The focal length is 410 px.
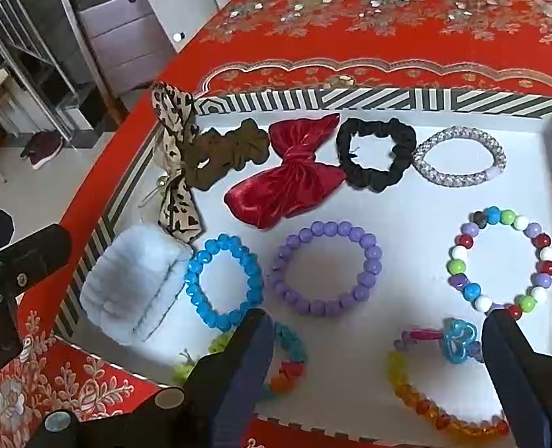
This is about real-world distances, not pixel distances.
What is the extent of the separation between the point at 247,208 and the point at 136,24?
80.7 cm

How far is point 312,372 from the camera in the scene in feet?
0.71

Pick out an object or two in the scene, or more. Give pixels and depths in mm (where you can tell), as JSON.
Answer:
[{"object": "red velvet bow", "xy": [286, 171], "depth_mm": 279}, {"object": "purple bead bracelet", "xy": [326, 268]}, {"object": "multicolour bead bracelet", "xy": [502, 260]}]

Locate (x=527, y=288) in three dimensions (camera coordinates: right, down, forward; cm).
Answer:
(13.9, 3.8, 19.5)

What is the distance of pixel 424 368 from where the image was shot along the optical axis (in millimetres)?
194

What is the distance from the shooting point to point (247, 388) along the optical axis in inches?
3.81

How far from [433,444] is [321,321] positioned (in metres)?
0.09

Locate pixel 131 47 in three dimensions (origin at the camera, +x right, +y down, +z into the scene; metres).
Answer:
(-0.377, -0.420, 0.900)

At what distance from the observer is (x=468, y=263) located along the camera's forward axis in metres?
0.22

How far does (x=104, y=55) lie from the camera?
0.93 metres

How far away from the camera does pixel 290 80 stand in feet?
1.24

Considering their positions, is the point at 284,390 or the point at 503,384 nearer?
the point at 503,384

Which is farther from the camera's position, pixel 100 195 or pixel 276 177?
pixel 100 195

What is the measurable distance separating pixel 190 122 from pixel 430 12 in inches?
11.11

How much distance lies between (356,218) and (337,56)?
202mm

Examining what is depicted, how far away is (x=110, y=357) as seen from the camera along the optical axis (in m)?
0.27

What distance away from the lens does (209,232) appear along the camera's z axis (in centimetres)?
29.8

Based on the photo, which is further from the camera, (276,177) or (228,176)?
(228,176)
